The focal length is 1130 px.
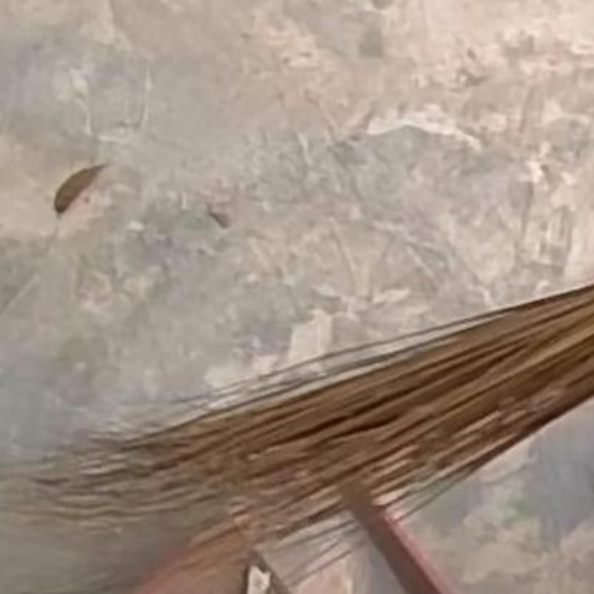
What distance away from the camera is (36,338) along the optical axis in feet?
3.816

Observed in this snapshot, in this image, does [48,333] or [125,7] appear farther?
[125,7]

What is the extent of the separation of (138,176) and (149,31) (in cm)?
18.0

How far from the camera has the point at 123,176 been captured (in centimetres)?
122.1

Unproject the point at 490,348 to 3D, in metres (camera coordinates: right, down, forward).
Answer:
(0.109, 0.029, 0.654)

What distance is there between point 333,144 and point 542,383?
0.652 meters

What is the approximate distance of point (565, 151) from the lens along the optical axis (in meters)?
1.254

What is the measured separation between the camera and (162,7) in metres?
1.294

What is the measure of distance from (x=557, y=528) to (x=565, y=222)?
12.61 inches

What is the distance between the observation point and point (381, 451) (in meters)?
0.741

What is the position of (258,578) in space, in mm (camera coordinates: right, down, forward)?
(-36, 259, 1045)

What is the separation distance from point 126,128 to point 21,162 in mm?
122

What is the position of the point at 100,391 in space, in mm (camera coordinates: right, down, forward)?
(-202, 97, 1152)

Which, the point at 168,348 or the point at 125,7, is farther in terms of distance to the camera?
the point at 125,7

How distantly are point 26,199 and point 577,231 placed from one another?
0.588m

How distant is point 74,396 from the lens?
1.150 metres

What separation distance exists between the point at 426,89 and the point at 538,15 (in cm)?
16.6

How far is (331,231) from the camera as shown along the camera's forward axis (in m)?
1.211

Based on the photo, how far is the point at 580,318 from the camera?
0.627 meters

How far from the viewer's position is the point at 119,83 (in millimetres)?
1260
